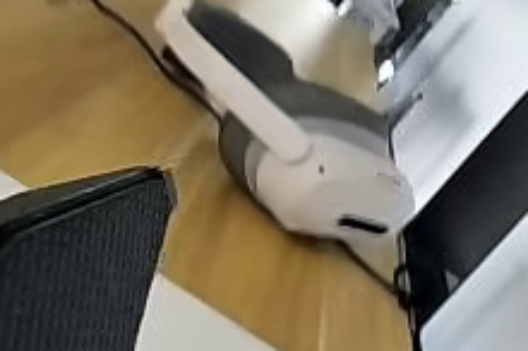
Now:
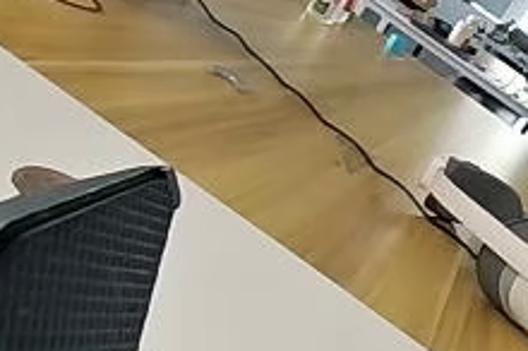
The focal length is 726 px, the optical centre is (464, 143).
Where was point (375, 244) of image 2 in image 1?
[69, 100]
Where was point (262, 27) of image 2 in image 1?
out of view
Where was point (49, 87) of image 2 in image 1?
out of view
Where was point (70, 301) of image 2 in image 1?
on the gripper
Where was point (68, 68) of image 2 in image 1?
out of view
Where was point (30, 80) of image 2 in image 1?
out of view
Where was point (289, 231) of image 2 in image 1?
out of view
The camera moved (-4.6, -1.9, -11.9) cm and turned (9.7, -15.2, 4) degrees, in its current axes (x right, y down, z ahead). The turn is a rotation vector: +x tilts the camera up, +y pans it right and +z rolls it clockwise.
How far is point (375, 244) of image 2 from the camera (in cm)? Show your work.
In image 1: (69, 100)
Lens distortion: small
With the camera's turn undone = (69, 100) rotated by (-9.7, 15.2, -4) degrees = (292, 241)
Parallax in x = 292 - 375 = -83 px
Pixels from centre = 292 - 464 = -172 px
Depth = (focal length * move right - pixels from centre * move ahead) / parallax = (726 * (-4.6) - (-172) * (-11.9)) / (-83) = (-3339.6 - 2046.8) / (-83) = -5386.4 / (-83) = 64.9 cm
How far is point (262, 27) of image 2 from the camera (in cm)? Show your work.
In image 1: out of view, so can't triangulate
Depth: about 110.5 cm
